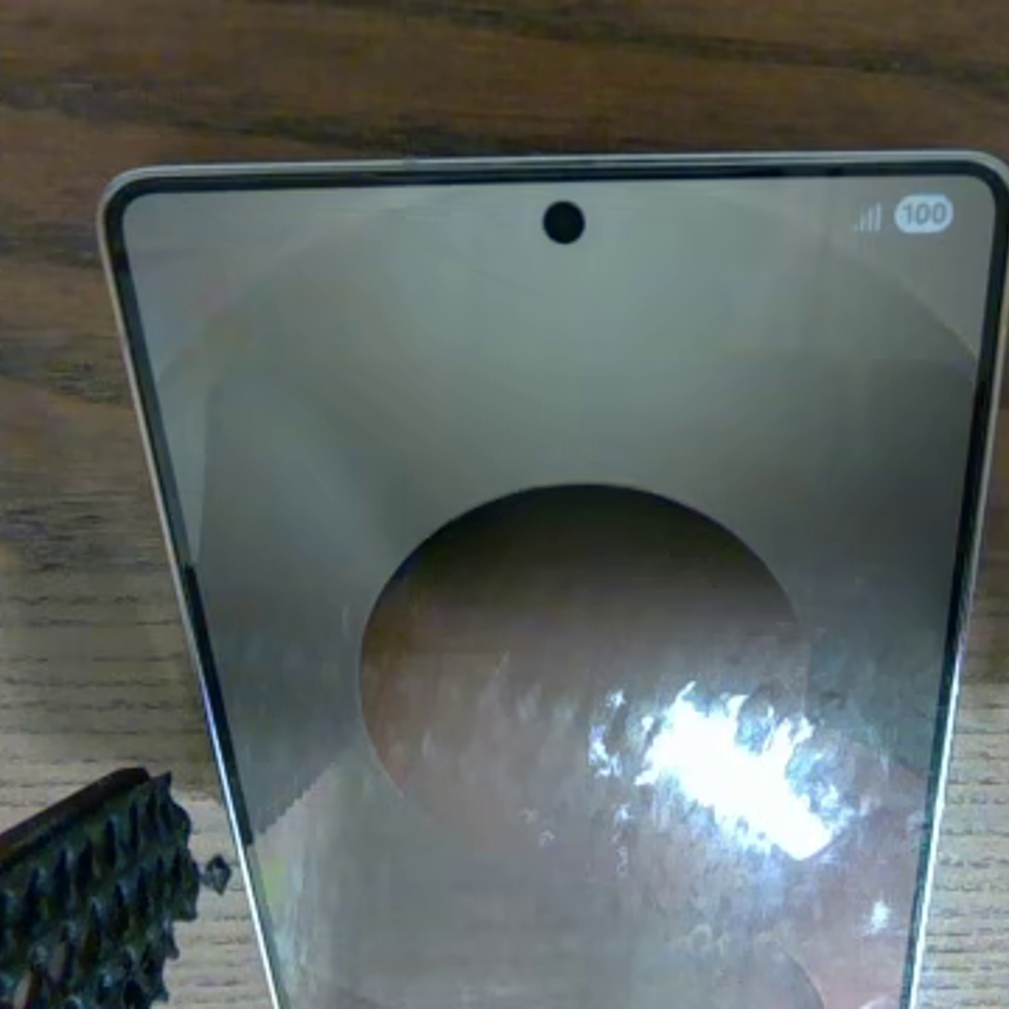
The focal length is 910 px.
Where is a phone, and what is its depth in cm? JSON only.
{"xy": [570, 396], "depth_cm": 8.8}
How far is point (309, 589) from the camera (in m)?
0.092
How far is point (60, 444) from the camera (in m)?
0.086
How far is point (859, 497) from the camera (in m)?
0.093
